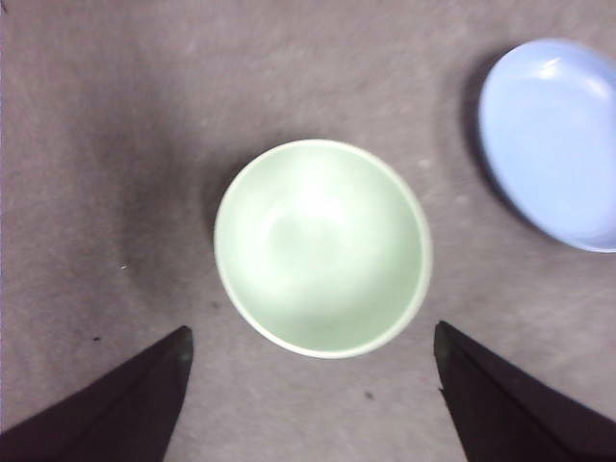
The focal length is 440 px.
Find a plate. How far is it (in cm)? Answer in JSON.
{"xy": [559, 136], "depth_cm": 40.3}
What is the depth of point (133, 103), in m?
0.32
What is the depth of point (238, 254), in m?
0.28
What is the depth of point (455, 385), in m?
0.11
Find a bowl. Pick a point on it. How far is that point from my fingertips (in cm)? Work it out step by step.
Where the fingertips would meet: at (318, 336), depth: about 12.3 cm
Bowl: at (322, 244), depth: about 32.2 cm
Forward = object depth - fingertip depth = 32.2 - 12.3 = 19.9 cm
Right of the fingertips: about 0.5 cm
Down from the fingertips: about -2.0 cm
Distance = sqrt(forward^2 + right^2 + down^2) = sqrt(19.9^2 + 0.5^2 + (-2.0)^2) = 20.0 cm
